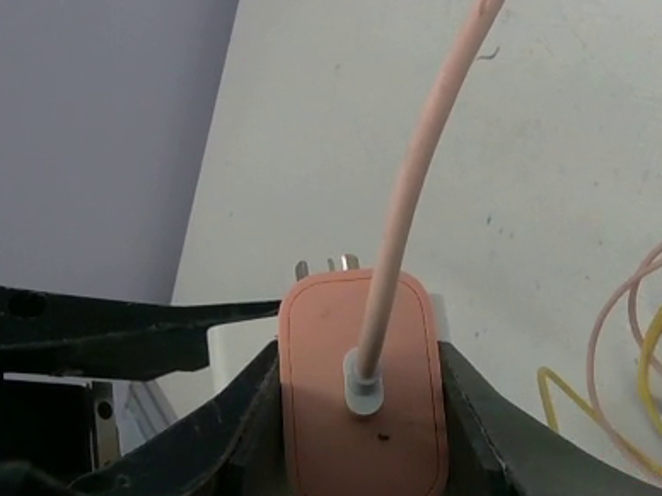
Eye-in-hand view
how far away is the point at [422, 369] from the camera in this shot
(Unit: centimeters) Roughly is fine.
Roughly 12 cm.

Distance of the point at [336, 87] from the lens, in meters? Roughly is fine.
Depth: 0.49 m.

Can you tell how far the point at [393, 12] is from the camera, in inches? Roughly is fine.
That's 17 in.

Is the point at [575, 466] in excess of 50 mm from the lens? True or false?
True.

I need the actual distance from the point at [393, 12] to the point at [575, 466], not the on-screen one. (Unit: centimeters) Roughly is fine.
I'd say 40 cm.

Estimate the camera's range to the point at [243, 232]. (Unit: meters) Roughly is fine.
Depth: 0.60 m.

